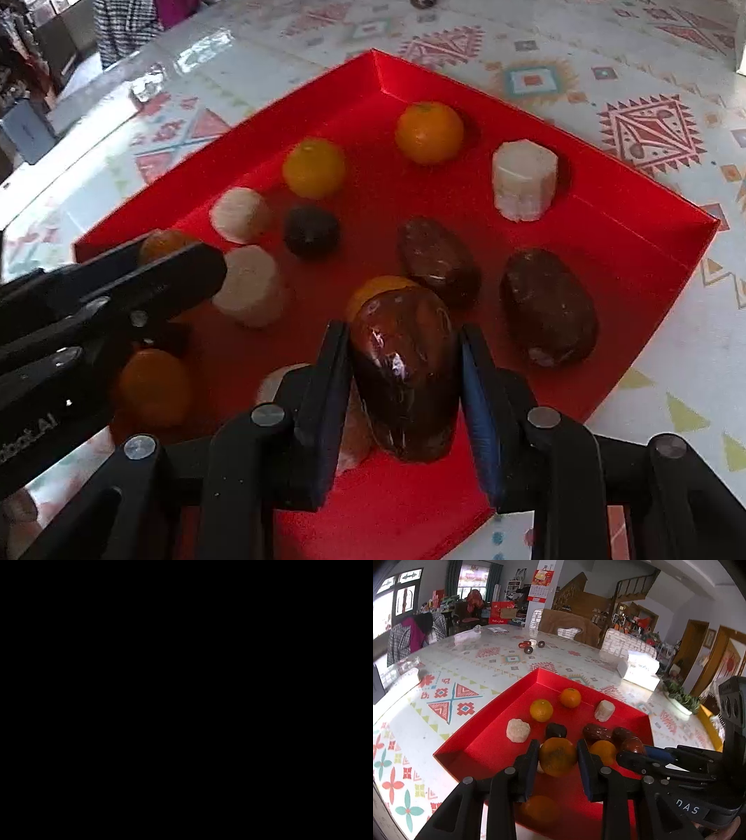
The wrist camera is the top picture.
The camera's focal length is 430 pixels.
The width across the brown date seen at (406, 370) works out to 0.026m.
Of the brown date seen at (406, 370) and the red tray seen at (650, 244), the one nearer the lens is the brown date.
